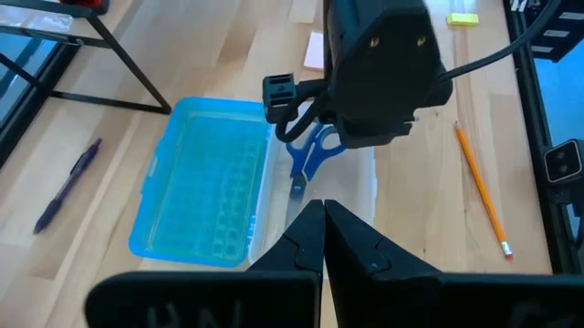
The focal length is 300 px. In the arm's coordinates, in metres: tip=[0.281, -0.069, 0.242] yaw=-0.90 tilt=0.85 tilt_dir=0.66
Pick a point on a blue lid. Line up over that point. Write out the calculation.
Blue lid: pixel (193, 224)
Spot straight below the gripper: (300, 291)
Offset right in the picture ≈ -0.129 m
Offset up in the picture ≈ 0.074 m
Picture right, in the arm's axes = (cos(yaw), sin(yaw)) = (cos(-0.90), sin(-0.90)) = (0.622, -0.783)
Picture up, in the arm's axes = (-sin(yaw), cos(yaw)) = (0.783, 0.622)
Move = offset right · picture right + offset up · picture up = -0.129 · (0.622, -0.783) + 0.074 · (0.783, 0.622) = (-0.022, 0.147) m
Target = tip + move = (0.281, -0.069) + (-0.022, 0.147) = (0.259, 0.078) m
Length of the move = √((-0.022)² + 0.147²) = 0.149 m
Already lined up (within 0.02 m)? 0.149 ≥ 0.02, so no
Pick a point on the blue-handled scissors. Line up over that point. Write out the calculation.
Blue-handled scissors: pixel (307, 160)
Spot straight below the gripper: (300, 291)
Offset right in the picture ≈ 0.009 m
Offset up in the picture ≈ 0.154 m
Picture right, in the arm's axes = (cos(yaw), sin(yaw)) = (cos(-0.90), sin(-0.90)) = (0.622, -0.783)
Picture up, in the arm's axes = (-sin(yaw), cos(yaw)) = (0.783, 0.622)
Move = offset right · picture right + offset up · picture up = 0.009 · (0.622, -0.783) + 0.154 · (0.783, 0.622) = (0.126, 0.089) m
Target = tip + move = (0.281, -0.069) + (0.126, 0.089) = (0.407, 0.020) m
Length of the move = √(0.126² + 0.089²) = 0.154 m
Already lined up (within 0.02 m)? 0.154 ≥ 0.02, so no
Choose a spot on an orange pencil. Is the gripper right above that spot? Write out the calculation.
Orange pencil: pixel (495, 222)
Spot straight below the gripper: (300, 291)
Offset right in the picture ≈ 0.238 m
Offset up in the picture ≈ 0.076 m
Picture right, in the arm's axes = (cos(yaw), sin(yaw)) = (cos(-0.90), sin(-0.90)) = (0.622, -0.783)
Picture up, in the arm's axes = (-sin(yaw), cos(yaw)) = (0.783, 0.622)
Move = offset right · picture right + offset up · picture up = 0.238 · (0.622, -0.783) + 0.076 · (0.783, 0.622) = (0.208, -0.139) m
Target = tip + move = (0.281, -0.069) + (0.208, -0.139) = (0.489, -0.208) m
Length of the move = √(0.208² + (-0.139)²) = 0.250 m
Lined up (within 0.02 m)? 0.250 ≥ 0.02, so no
